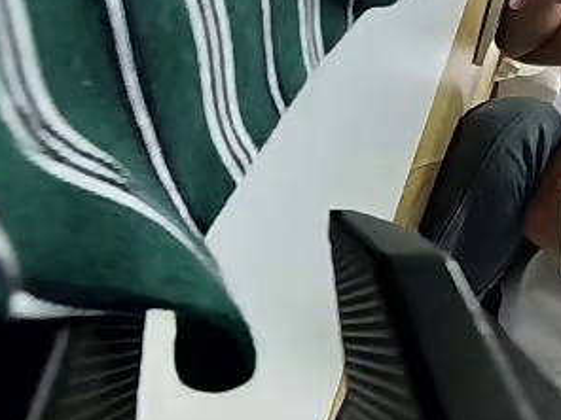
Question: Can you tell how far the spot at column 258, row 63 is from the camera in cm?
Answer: 12.1 cm

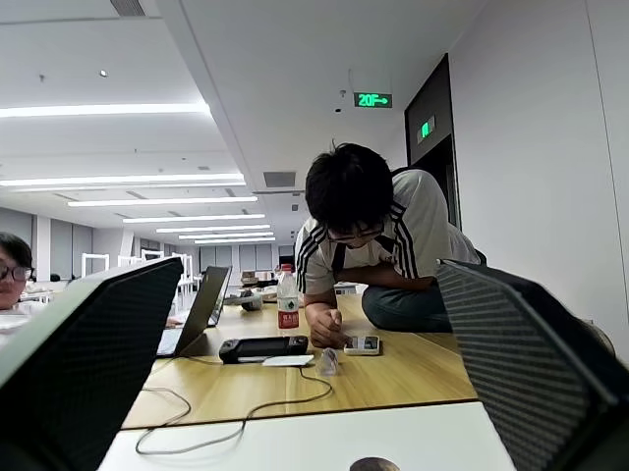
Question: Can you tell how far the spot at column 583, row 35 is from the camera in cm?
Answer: 133.0 cm

